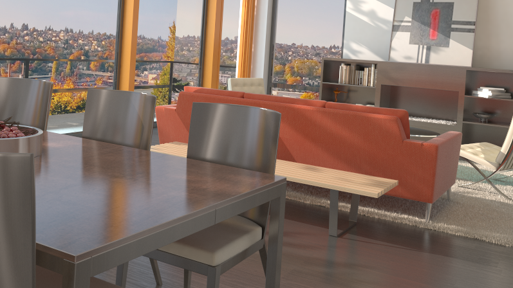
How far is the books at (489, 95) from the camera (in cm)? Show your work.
Opposite edges: (472, 94), (511, 96)
True size ~ 53.5 cm
Size in pixels = sqrt((511 - 472)**2 + (96 - 94)**2) = 39 px
Focal length ~ 570 px
Depth = focal length * true size / size in pixels = 570 * 53.5 / 39 = 781.9 cm
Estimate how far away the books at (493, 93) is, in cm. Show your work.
Opposite edges: (471, 93), (510, 95)
True size ~ 54.0 cm
Size in pixels = sqrt((510 - 471)**2 + (95 - 93)**2) = 39 px
Depth = focal length * true size / size in pixels = 570 * 54.0 / 39 = 789.2 cm
